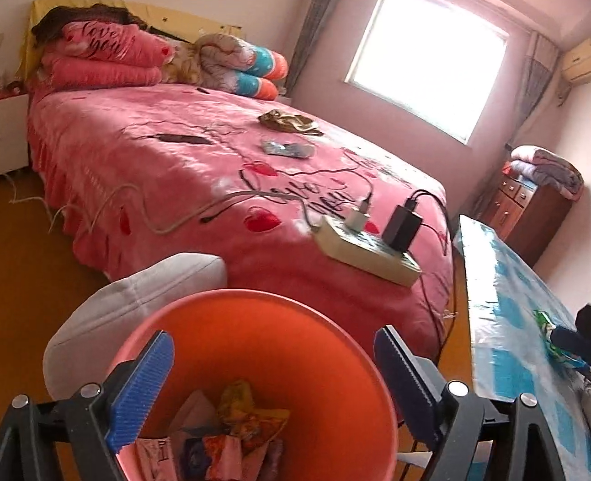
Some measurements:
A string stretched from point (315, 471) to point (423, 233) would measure 53.0 centimetres.
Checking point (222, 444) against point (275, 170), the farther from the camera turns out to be point (275, 170).
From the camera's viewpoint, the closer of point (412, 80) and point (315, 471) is point (315, 471).
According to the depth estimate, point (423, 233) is 59.7 centimetres from the camera.
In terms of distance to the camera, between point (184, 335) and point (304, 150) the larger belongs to point (304, 150).
